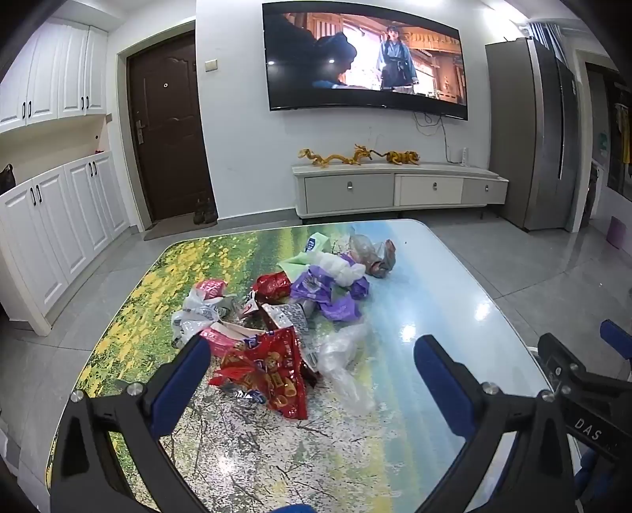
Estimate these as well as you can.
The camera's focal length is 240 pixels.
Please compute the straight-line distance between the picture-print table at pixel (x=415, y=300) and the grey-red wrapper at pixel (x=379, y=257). 3.1 inches
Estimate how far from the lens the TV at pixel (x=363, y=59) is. 45.5 inches
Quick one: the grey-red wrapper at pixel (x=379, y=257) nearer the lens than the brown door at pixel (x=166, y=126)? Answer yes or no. yes
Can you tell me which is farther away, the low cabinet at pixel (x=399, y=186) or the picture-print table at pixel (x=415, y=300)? the low cabinet
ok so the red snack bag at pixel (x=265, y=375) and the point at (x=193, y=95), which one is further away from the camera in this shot the point at (x=193, y=95)
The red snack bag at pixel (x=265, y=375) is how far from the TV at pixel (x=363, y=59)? 71.0 inches
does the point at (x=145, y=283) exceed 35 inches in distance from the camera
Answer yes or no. no
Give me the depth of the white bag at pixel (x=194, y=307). 9.7 inches
